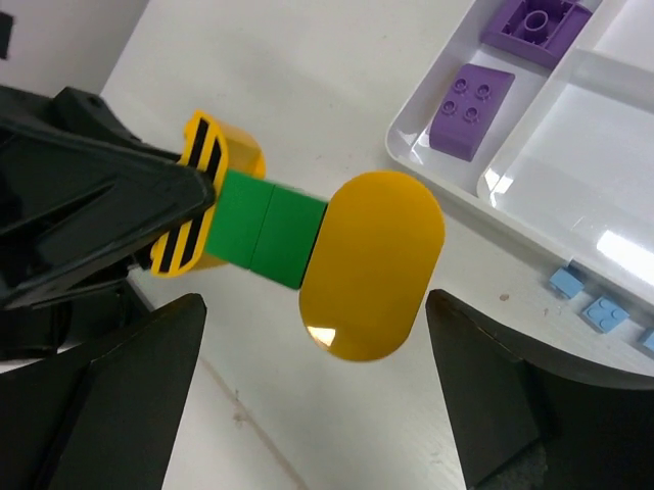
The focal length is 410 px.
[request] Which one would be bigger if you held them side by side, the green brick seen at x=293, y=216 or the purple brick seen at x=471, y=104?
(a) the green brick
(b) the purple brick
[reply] b
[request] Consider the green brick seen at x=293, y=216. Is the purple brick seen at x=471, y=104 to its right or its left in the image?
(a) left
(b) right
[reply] b
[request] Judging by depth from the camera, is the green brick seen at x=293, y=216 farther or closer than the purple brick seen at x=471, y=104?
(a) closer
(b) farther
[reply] a
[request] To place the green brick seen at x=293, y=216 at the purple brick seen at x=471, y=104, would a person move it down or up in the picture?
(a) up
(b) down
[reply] a
